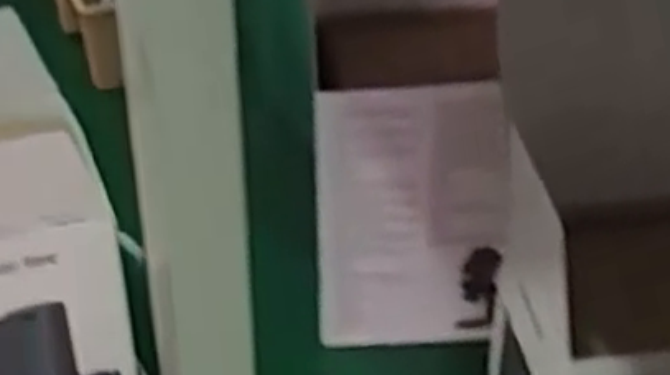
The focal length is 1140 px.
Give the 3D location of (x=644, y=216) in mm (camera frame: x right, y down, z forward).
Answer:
(171, 16, 667)

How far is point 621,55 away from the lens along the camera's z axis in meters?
0.759

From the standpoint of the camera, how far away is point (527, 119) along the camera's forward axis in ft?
2.556

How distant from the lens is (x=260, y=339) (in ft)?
3.000

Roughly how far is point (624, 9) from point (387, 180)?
0.621ft

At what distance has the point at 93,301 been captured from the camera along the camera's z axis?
2.182ft

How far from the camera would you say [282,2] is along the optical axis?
4.298 ft

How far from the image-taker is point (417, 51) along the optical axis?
2.836 feet

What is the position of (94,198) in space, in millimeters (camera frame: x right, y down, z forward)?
(-133, 6, 623)

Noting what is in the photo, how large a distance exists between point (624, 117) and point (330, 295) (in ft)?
0.814

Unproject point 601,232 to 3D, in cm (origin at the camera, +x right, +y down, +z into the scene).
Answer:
(14.9, 2.6, 67.3)

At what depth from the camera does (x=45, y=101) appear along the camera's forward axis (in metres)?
0.730

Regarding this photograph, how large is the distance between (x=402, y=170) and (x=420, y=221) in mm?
51

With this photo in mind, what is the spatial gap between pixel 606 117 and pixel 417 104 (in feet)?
0.421

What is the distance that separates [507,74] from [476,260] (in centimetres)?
16.6

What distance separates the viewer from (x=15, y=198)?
1.992 feet

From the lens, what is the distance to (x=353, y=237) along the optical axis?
33.12 inches

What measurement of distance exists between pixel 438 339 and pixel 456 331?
0.016 metres
